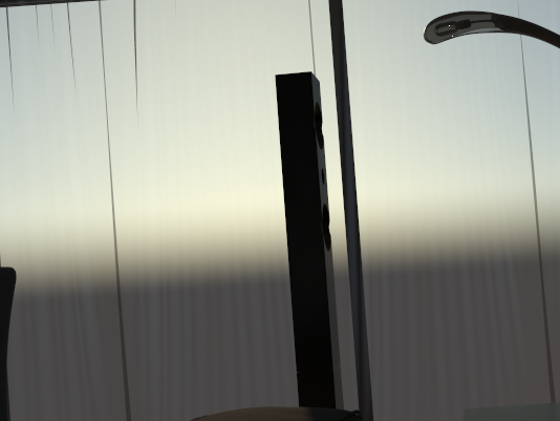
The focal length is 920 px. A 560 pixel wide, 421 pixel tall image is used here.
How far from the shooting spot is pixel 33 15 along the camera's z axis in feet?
16.8

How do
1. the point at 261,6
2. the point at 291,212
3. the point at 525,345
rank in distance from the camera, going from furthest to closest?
the point at 261,6 > the point at 525,345 > the point at 291,212

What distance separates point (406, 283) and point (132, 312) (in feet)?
4.69

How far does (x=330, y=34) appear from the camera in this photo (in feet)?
16.0

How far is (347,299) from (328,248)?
298 centimetres

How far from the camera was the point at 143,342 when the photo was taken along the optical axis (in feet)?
16.0

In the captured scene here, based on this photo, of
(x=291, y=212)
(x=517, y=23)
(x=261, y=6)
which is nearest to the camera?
(x=291, y=212)

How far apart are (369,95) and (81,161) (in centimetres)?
155

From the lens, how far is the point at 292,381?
15.7 feet

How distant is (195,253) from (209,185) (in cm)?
36

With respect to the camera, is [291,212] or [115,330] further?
[115,330]

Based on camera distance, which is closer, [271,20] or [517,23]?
[517,23]

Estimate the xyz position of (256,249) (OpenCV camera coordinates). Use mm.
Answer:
(-118, 204, 4869)

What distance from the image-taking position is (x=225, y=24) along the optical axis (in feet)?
16.1

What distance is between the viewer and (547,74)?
4.77 m

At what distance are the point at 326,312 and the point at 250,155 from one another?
3186mm

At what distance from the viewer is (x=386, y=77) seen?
486cm

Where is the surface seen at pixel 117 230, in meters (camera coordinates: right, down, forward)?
(-0.83, 0.11, 4.93)

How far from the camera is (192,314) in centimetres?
482

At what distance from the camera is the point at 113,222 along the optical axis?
4.94 metres

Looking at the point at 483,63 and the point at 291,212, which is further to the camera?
the point at 483,63

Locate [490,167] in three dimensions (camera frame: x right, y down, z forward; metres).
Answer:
(1.09, -0.22, 4.70)

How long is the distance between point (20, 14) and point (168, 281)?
5.22 ft
